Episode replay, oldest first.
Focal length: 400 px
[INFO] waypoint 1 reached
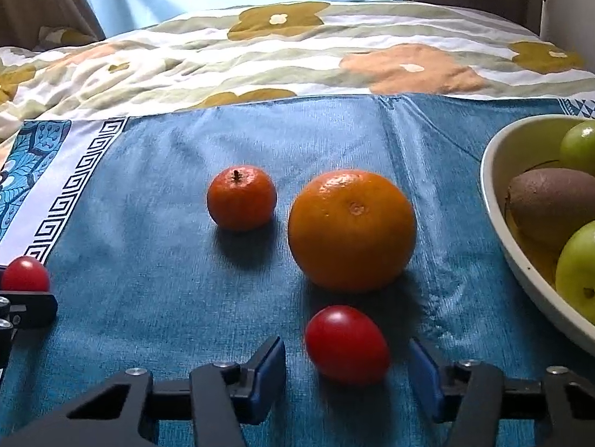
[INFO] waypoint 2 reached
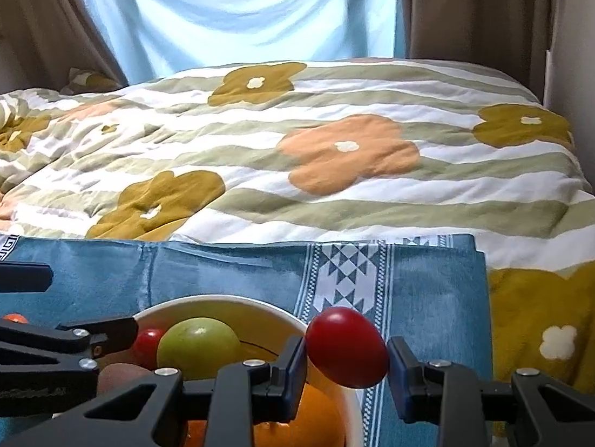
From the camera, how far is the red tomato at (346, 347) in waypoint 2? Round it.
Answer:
About 0.13 metres from the camera.
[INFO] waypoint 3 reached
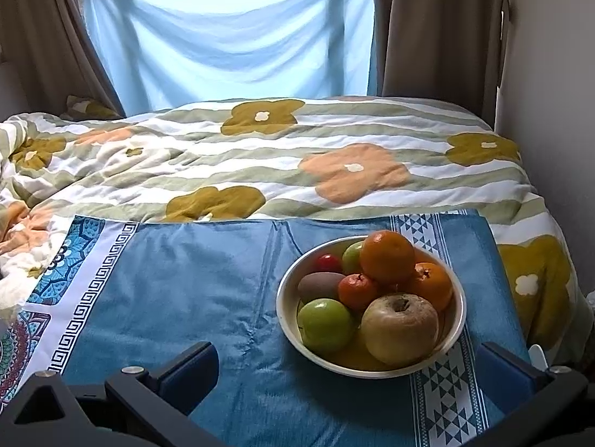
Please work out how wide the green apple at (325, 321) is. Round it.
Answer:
0.05 metres
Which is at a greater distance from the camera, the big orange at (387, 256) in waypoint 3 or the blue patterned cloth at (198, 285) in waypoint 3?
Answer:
The blue patterned cloth is the more distant one.
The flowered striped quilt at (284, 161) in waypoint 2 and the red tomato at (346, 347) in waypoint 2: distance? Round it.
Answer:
Straight line: 0.69 metres.
